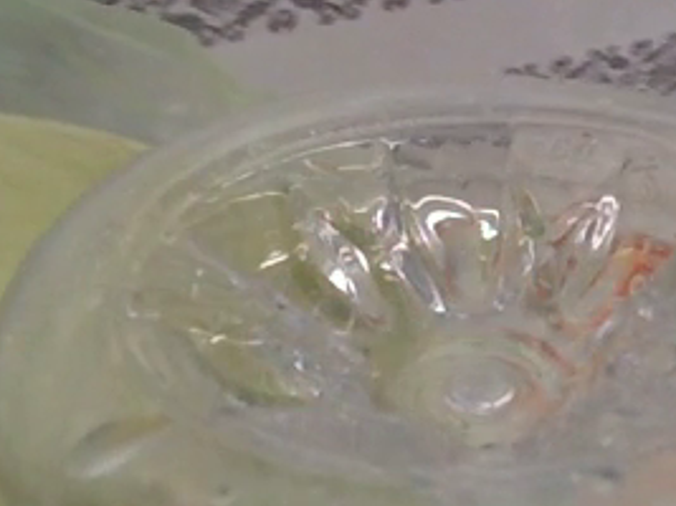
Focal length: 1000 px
<question>Does the spot at pixel 41,168 appear deeper in the image than the spot at pixel 274,89? Return JSON.</question>
<answer>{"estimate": false}</answer>
<question>what is distance of the spot at pixel 667,77 to the camera
(Unit: mm) Return JSON.</question>
<answer>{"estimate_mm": 642}</answer>
<question>Tell me the distance from the viewpoint to the spot at pixel 100,13. (Unit: mm) Return JSON.</question>
<answer>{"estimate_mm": 278}</answer>
<question>Measure how far the spot at pixel 274,89 and the spot at pixel 401,64 are from each other. (Unit: mm) Return JSON.</question>
<answer>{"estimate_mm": 72}</answer>
<question>Estimate depth: the spot at pixel 82,87. (Unit: mm) Return JSON.</question>
<answer>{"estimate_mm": 272}</answer>
<question>Estimate the camera's range to the spot at pixel 401,64. (Unit: mm) Return JSON.</question>
<answer>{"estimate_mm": 538}</answer>
